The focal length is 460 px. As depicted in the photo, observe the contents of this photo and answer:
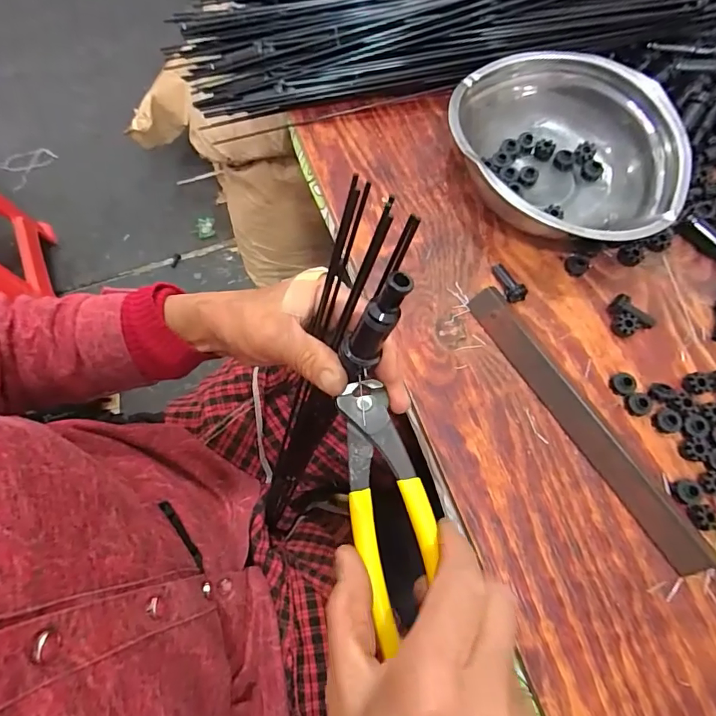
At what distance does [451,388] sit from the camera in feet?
1.340

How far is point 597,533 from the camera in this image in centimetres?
37.7

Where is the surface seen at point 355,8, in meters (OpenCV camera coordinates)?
(-0.004, -0.373, 0.497)

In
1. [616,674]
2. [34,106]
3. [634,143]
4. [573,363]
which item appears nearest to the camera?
[616,674]

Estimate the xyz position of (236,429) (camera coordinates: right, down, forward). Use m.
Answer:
(-0.134, 0.079, 0.496)

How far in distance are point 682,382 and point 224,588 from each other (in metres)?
0.428

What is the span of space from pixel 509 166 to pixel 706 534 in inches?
14.43

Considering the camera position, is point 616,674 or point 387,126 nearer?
point 616,674

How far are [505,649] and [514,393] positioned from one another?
0.790ft

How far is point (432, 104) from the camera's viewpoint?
1.702ft

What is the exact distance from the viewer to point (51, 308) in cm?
33.2

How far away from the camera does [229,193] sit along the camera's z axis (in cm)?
114.2

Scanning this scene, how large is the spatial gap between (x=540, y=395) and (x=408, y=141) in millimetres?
295

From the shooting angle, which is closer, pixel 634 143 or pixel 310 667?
pixel 310 667

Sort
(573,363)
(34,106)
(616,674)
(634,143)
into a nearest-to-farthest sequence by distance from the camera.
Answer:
(616,674) < (573,363) < (634,143) < (34,106)

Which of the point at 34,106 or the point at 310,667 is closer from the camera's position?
the point at 310,667

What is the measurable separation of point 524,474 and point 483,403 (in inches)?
2.59

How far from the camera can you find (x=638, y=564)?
369mm

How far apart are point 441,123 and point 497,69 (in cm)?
6.9

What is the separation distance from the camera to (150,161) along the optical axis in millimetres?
1441

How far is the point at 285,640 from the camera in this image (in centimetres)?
43.2

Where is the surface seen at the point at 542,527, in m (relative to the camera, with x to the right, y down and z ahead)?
(0.142, 0.133, 0.374)

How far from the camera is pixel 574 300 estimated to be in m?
0.444
